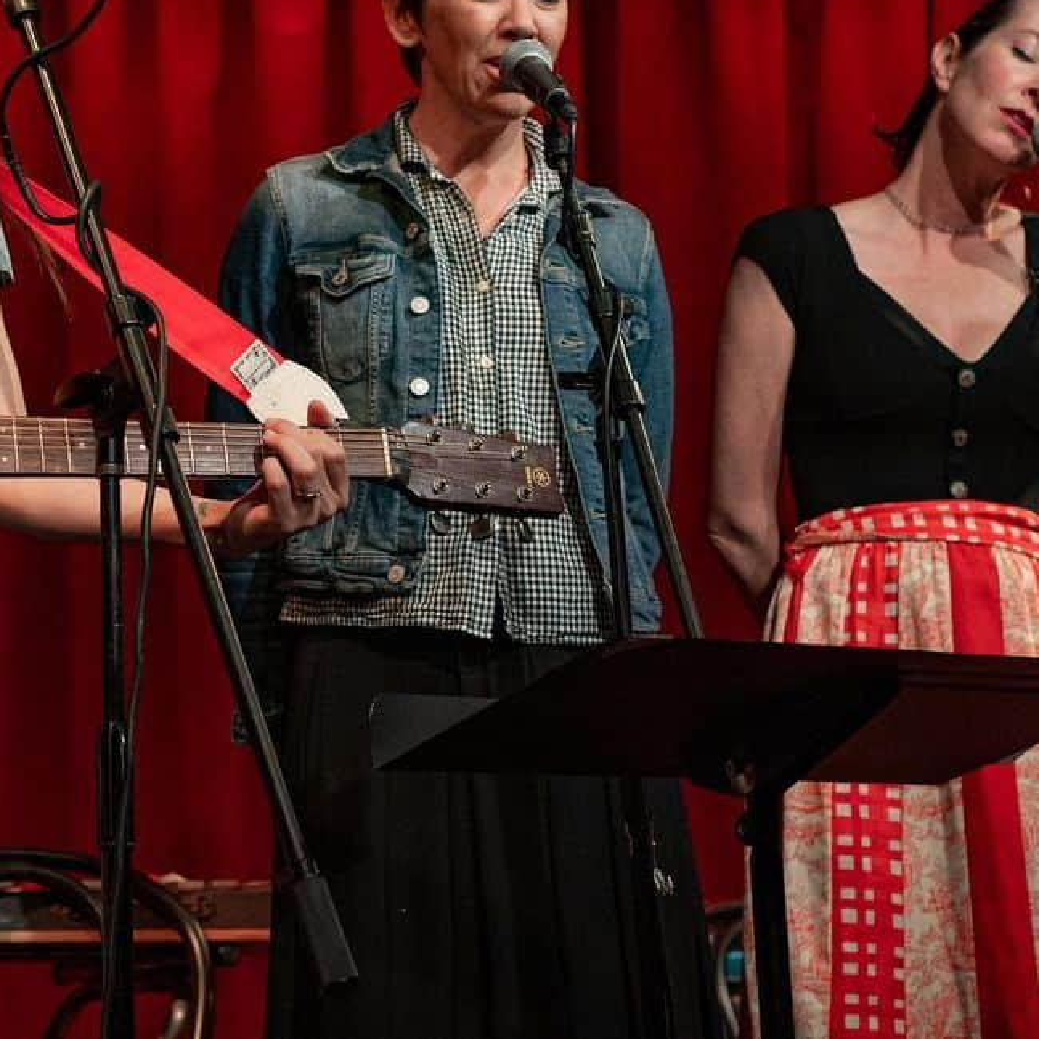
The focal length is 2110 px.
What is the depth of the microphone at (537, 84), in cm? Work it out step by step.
Edges: (527, 37), (567, 121)
Real span across the view ~ 13.2 cm
Apparent span = sqrt((567 - 527)**2 + (121 - 37)**2) = 93 px
Depth = focal length * real span / apparent span = 2110 * 13.2 / 93 = 299.5 cm
